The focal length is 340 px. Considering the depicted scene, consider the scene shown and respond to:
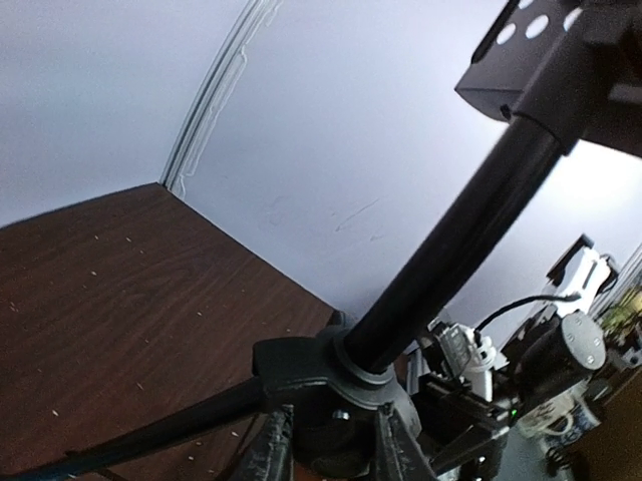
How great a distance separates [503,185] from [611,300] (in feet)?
2.619

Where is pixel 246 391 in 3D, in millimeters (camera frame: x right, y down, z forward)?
(-29, 48, 105)

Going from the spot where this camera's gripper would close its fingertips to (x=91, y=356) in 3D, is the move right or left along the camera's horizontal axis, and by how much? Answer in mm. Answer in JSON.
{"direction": "left", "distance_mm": 278}

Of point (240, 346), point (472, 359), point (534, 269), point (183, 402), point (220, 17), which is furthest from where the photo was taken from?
point (534, 269)

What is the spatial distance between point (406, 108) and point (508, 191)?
1.987ft

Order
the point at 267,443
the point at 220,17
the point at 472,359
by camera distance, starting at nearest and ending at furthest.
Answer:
the point at 267,443 < the point at 472,359 < the point at 220,17

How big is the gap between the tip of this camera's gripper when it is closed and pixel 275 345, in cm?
3.2

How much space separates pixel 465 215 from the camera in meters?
0.085

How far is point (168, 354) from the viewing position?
1.262 ft

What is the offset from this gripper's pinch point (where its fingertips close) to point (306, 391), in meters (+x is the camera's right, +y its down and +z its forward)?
(-0.008, -0.010, 0.001)

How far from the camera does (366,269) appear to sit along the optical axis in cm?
73.2

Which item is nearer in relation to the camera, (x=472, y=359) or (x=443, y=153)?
(x=472, y=359)

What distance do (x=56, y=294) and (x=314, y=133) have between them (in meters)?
0.550

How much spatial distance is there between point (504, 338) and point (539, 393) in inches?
20.30

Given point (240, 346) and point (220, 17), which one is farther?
point (220, 17)

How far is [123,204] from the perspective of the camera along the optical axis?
22.28 inches

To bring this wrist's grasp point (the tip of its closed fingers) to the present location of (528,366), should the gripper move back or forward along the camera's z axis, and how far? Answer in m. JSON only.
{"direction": "forward", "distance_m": 0.155}

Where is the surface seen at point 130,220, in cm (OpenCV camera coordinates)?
(-36.7, -5.4, 54.5)

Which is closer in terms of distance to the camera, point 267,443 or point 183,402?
point 267,443

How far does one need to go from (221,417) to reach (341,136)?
628 millimetres

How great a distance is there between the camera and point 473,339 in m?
0.228

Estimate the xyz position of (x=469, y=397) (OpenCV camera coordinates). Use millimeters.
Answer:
(112, 118, 238)

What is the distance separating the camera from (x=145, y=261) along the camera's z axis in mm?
492

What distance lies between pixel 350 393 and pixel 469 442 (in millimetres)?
154

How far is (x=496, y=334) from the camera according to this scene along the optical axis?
2.309 ft

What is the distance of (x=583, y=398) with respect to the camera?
0.630 m

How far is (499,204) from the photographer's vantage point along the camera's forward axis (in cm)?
8.0
